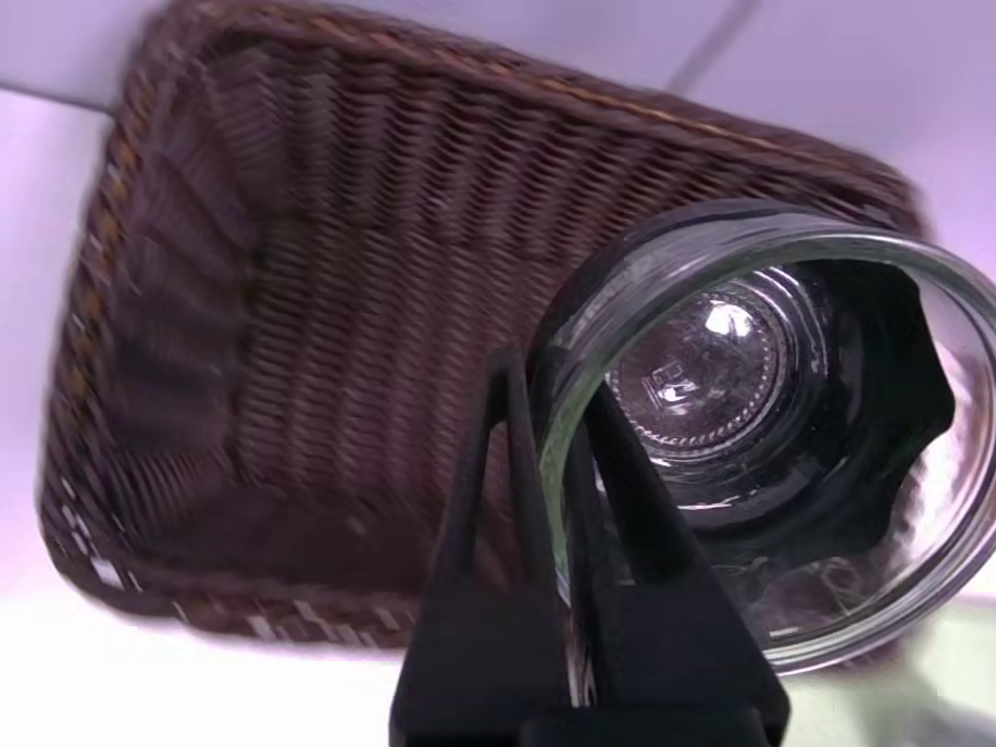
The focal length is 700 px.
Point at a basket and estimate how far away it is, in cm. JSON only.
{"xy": [371, 175], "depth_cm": 29.4}
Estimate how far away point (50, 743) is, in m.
0.265
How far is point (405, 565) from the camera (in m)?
0.249
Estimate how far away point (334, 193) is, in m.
0.306
